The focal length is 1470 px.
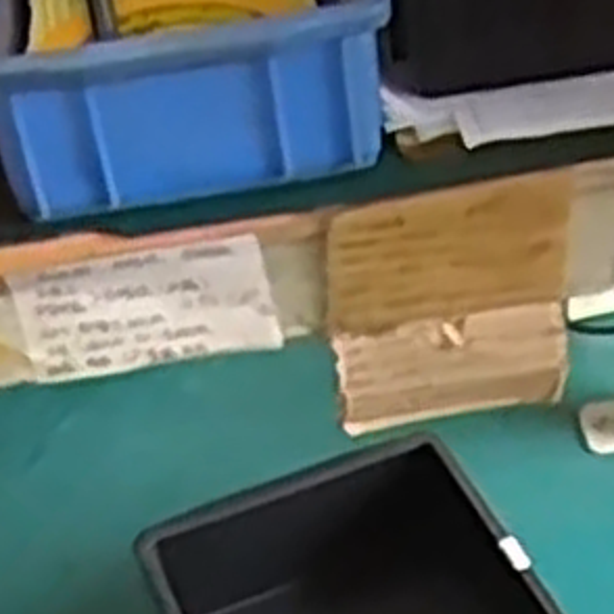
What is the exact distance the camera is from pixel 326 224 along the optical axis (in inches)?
18.99

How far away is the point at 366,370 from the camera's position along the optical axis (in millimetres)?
526

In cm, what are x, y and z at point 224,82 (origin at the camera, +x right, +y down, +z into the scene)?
(-2.5, -6.8, 45.9)

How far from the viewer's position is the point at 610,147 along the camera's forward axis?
48.7cm

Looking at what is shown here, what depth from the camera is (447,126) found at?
492mm

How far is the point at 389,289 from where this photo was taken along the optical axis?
0.51 metres

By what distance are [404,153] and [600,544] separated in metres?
0.49

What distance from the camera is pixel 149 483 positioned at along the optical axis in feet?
3.44

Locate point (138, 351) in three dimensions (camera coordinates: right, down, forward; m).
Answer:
(-0.058, 0.016, 0.511)

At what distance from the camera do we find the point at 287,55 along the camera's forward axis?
0.45 meters

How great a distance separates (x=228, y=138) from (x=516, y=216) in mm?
99

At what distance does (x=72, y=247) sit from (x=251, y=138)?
6.8cm

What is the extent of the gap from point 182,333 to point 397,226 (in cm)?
8.3

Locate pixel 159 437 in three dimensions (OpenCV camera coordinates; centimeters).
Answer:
(-10.6, 9.5, 106.7)

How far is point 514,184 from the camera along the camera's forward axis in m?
0.49

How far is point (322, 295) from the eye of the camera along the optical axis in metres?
0.50
